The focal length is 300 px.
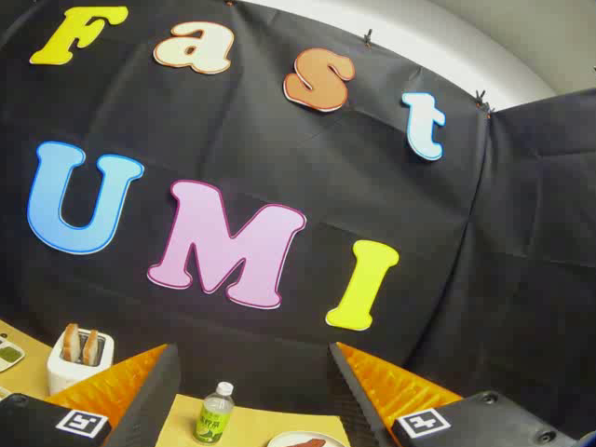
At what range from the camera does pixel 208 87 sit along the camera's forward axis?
2.198 ft

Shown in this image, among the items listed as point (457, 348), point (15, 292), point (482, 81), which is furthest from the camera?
point (482, 81)

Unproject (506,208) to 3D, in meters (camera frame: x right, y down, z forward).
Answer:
(0.703, -0.060, 0.849)

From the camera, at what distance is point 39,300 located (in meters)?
0.56

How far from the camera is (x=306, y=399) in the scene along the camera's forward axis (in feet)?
2.55

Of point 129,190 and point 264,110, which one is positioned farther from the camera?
point 264,110

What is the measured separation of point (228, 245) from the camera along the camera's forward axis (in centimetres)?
69.3

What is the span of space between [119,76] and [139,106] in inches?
5.02

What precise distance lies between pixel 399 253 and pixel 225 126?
612 millimetres

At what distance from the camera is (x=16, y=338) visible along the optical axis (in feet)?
1.53

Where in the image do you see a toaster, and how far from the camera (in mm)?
(80, 358), 404 mm

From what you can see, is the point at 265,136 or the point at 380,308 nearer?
the point at 265,136

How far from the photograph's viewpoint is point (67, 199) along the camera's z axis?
579 mm

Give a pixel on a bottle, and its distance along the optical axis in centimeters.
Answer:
[213,414], 42.3 centimeters

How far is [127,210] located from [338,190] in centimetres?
52.3

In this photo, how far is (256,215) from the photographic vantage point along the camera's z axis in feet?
2.33

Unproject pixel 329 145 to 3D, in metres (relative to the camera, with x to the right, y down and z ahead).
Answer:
(0.084, -0.230, 0.767)

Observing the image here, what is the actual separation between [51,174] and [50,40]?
1.734 ft

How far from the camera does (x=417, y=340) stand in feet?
2.90
